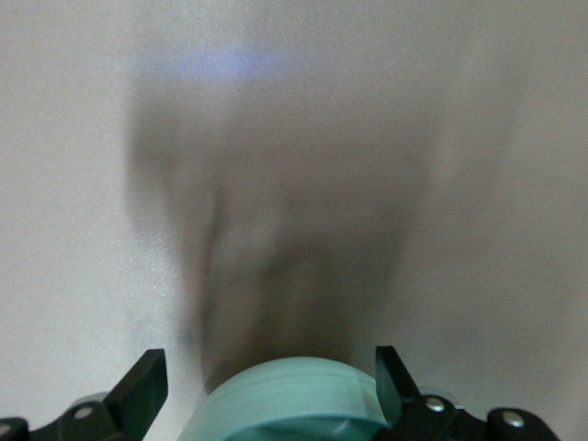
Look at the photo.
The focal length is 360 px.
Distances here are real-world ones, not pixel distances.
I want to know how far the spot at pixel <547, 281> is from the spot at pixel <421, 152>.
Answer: About 11.2 cm, straight-line.
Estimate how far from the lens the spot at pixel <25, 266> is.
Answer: That's 15.6 cm.
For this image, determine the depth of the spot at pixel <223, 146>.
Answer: Maybe 14.3 cm.
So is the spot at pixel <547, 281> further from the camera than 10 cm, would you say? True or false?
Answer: true
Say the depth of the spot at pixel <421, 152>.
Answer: Estimated at 15.3 cm.
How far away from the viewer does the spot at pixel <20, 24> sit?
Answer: 11.8 cm from the camera.
